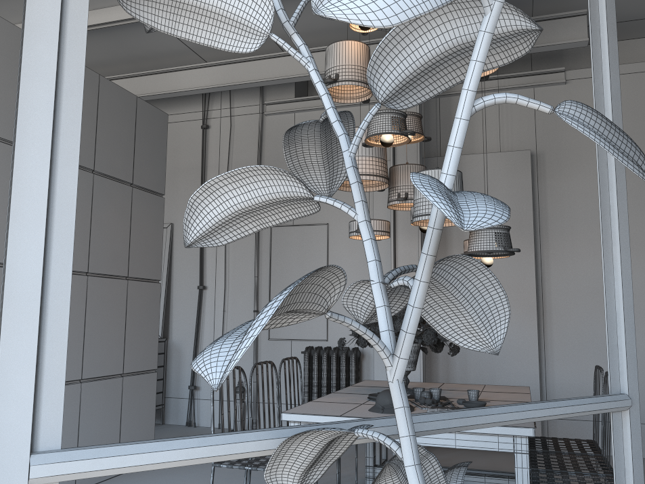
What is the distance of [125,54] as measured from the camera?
703cm

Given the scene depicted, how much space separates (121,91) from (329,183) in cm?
500

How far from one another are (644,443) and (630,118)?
10.4 ft

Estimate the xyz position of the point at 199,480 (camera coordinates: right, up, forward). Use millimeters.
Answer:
(-973, -1883, 4756)

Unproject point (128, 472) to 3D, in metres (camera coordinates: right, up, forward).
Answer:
(-0.16, -0.19, 0.49)

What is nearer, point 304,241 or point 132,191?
point 132,191

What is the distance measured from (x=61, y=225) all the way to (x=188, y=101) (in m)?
7.58

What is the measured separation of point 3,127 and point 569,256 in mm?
5135

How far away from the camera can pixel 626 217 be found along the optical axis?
900 mm

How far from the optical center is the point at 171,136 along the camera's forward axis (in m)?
7.71

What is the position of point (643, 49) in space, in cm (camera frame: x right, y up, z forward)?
(348, 209, 650)

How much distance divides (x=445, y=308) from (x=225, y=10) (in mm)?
324

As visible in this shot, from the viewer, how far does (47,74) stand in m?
0.49

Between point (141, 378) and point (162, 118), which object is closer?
point (141, 378)

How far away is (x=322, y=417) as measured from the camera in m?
3.03

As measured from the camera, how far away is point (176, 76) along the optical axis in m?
7.03

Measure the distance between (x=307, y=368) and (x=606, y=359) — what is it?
2980mm

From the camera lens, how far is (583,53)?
6.69 metres

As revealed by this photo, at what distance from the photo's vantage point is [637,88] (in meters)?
6.04

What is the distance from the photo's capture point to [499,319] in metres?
0.52

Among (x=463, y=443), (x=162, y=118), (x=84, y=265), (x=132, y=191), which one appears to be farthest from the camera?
(x=162, y=118)

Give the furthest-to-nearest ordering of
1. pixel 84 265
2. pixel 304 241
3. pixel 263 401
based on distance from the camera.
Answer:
pixel 304 241 → pixel 84 265 → pixel 263 401

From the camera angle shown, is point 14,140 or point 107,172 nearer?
point 14,140
